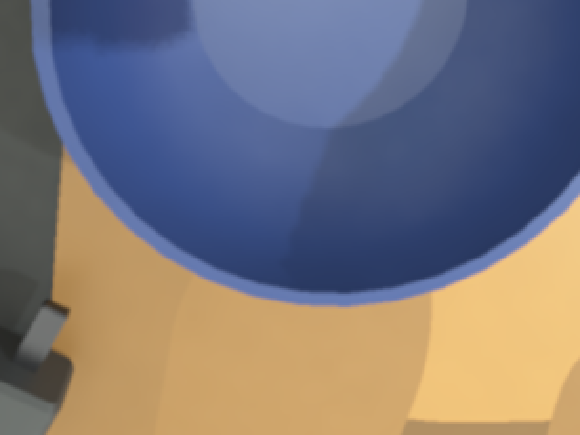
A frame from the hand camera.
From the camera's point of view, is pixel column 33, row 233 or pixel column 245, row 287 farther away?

Pixel column 33, row 233.

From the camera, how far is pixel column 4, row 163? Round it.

0.19 m.

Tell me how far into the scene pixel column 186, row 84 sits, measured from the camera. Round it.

0.17 m.

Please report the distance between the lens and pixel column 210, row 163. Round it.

0.17 m.

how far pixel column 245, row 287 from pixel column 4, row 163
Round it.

0.07 m.

